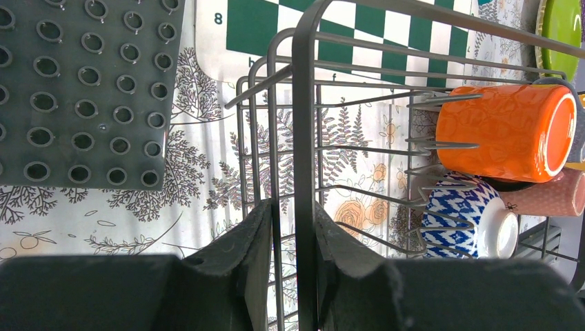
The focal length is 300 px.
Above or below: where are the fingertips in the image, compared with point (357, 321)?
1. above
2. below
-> 1. above
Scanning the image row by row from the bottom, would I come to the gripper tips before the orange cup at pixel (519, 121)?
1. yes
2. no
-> 1. yes
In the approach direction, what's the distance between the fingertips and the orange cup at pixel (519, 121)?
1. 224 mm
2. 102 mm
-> 2. 102 mm
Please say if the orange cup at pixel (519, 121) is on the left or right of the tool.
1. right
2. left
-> 1. right
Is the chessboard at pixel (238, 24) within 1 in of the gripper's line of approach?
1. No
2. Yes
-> 1. No
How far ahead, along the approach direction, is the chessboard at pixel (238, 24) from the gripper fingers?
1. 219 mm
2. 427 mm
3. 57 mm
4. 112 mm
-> 4. 112 mm
